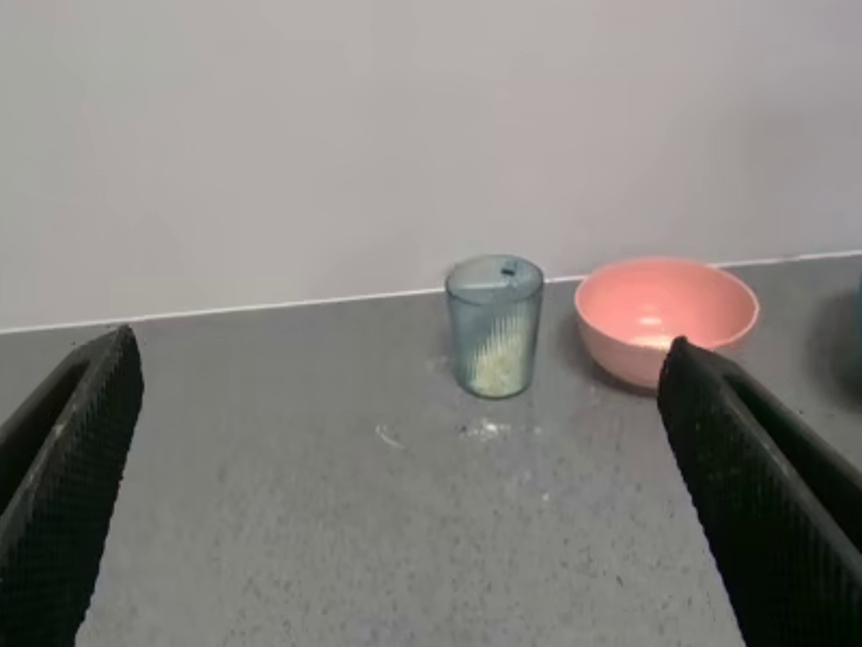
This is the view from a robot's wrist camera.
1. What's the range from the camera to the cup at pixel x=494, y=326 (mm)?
594
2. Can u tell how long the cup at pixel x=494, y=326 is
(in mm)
131
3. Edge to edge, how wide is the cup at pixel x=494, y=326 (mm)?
74
